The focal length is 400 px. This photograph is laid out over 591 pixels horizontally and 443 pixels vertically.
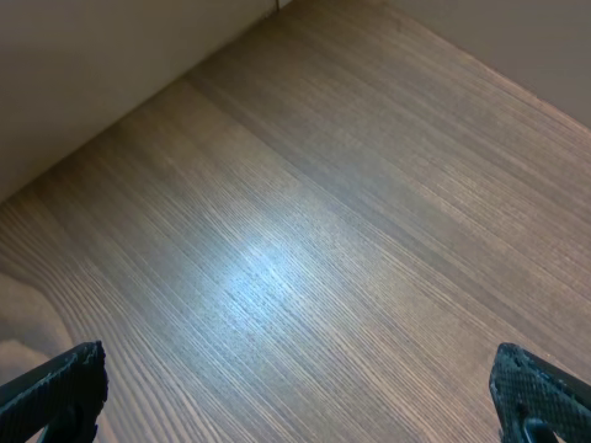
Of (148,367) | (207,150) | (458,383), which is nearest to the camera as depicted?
(458,383)

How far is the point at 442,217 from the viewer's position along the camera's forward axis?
0.42 metres

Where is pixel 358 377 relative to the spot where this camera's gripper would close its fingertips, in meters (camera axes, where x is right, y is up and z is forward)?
(0.057, -0.107, 0.265)

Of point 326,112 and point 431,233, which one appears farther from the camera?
point 326,112

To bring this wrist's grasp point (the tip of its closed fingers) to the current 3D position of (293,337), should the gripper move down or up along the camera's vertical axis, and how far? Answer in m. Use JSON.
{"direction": "down", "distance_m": 0.076}

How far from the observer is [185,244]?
42.7 centimetres

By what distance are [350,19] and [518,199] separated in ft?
1.11

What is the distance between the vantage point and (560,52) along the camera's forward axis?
1.402 ft

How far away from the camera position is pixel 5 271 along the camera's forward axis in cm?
43.1

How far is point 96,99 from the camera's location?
468 millimetres

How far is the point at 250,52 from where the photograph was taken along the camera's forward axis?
1.779 feet

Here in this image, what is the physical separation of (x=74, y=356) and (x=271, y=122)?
1.417ft

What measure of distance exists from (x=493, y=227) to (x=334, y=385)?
0.23 metres

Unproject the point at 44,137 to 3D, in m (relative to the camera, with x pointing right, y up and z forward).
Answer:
(-0.282, 0.095, 0.453)

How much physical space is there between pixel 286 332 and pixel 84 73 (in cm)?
35.2

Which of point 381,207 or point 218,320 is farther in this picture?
point 381,207

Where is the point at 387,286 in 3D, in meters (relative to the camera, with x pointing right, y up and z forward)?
(0.091, -0.064, 0.394)

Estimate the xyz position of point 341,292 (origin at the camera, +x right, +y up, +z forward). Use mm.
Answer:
(46, -70, 394)

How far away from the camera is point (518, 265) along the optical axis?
15.57 inches

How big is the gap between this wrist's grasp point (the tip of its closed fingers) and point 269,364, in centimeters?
29.3

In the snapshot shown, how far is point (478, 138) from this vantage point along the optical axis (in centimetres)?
46.2

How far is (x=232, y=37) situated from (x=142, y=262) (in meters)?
0.33

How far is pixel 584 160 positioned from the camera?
440 millimetres

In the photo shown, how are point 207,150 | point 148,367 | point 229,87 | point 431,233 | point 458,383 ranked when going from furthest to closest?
point 229,87, point 207,150, point 431,233, point 148,367, point 458,383

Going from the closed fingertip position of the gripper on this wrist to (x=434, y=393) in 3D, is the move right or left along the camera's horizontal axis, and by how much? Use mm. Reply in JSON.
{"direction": "right", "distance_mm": 122}

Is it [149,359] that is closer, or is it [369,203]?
[149,359]
